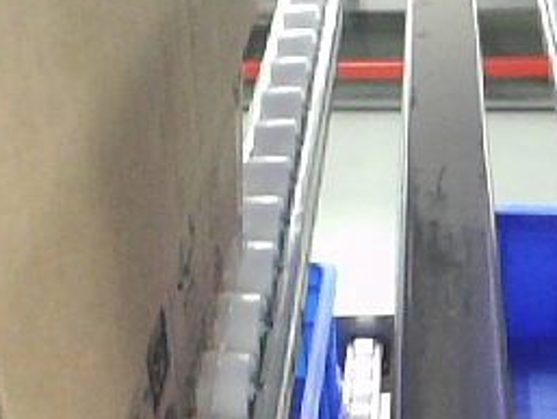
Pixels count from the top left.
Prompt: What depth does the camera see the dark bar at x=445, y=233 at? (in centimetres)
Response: approx. 41.8 cm

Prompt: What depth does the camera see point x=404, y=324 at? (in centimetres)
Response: approx. 37.0 cm

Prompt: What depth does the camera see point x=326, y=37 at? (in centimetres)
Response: approx. 65.0 cm

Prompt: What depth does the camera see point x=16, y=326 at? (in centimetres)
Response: approx. 18.0 cm

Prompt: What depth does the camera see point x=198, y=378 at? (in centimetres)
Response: approx. 40.2 cm

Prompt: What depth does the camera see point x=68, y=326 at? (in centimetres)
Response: approx. 21.1 cm

